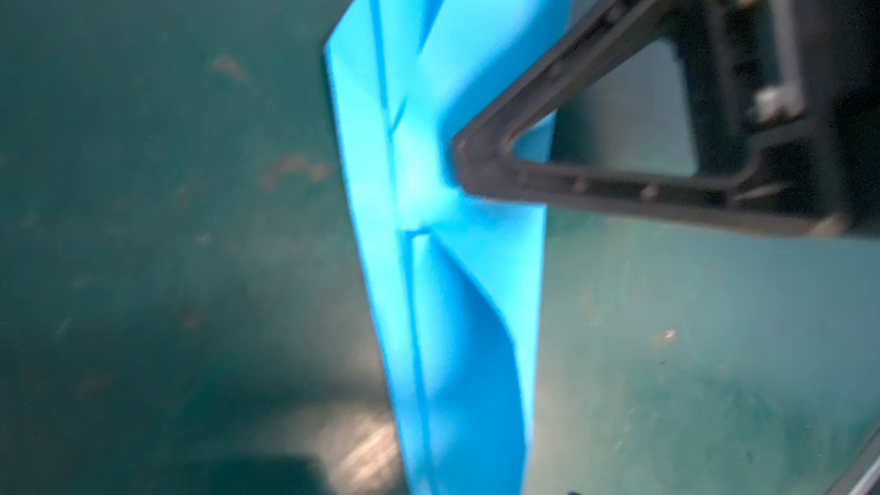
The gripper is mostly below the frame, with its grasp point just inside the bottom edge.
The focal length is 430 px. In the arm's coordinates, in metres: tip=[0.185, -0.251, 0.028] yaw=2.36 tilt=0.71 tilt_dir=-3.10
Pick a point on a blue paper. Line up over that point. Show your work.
Blue paper: at (457, 14)
Spot straight below the gripper: (418, 455)
Error right in the picture: about 0.007 m
Error up in the picture: about 0.110 m
Picture right, in the arm's axes = (cos(yaw), sin(yaw)) = (cos(2.36), sin(2.36)) = (-0.710, 0.704)
Picture up, in the arm's axes = (-sin(yaw), cos(yaw)) = (-0.704, -0.710)
Move = error right * picture right + error up * picture up = 0.007 * (-0.710, 0.704) + 0.110 * (-0.704, -0.710) = (-0.082, -0.073) m
New position = tip + move = (0.185, -0.251) + (-0.082, -0.073) = (0.103, -0.324) m
Distance to move = sqrt((-0.082)^2 + (-0.073)^2) = 0.110 m
Lined up before the move (within 0.02 m)? 0.110 >= 0.02, so no
